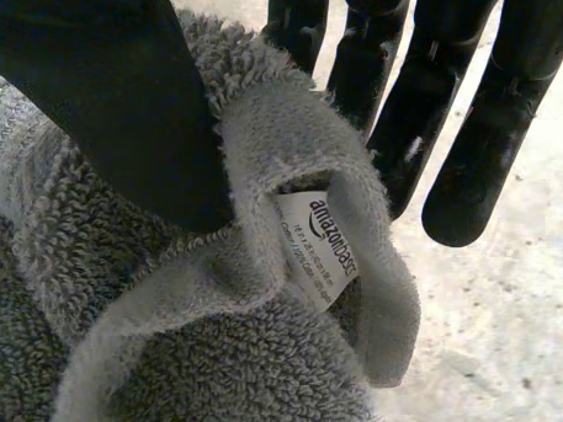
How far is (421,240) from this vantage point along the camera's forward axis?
59.9 centimetres

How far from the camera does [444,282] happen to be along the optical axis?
0.57m

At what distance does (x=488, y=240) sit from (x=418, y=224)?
0.09m

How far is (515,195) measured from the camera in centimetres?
63.1

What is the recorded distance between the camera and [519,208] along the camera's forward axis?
2.036 ft

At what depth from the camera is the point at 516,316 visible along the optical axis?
21.57 inches

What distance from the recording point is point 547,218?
2.010ft

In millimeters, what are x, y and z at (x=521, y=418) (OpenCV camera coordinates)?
(256, 221, 492)

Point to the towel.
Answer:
[222, 410]

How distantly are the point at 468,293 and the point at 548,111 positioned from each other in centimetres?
33.2

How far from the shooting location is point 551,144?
672 mm

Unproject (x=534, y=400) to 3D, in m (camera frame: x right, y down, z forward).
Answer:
(0.273, 0.205, 0.501)

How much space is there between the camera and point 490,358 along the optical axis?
525mm

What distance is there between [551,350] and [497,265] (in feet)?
0.37

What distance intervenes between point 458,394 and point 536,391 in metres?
0.09
